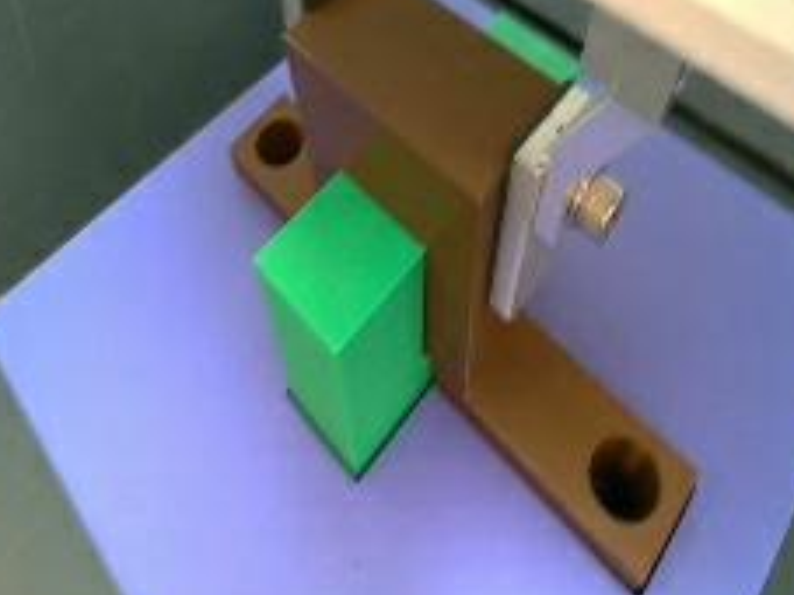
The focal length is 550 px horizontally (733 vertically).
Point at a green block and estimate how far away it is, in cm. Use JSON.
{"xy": [341, 281], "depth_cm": 12.9}
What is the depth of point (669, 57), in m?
0.085
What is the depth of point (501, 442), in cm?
16.1
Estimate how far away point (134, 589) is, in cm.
15.2
